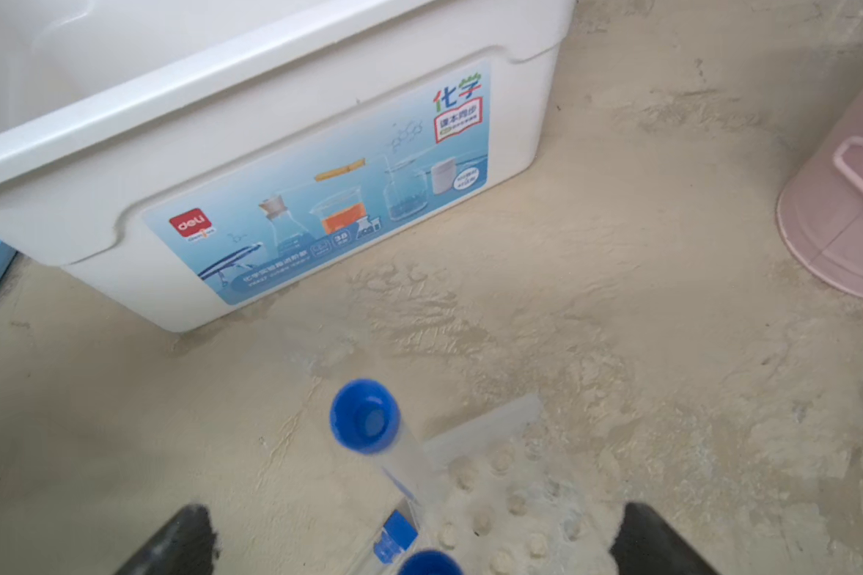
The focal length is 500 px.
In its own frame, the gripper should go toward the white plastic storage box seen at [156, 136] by 3.9 inches left and 1.6 inches up.
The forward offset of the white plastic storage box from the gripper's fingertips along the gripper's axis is 5.2 inches.
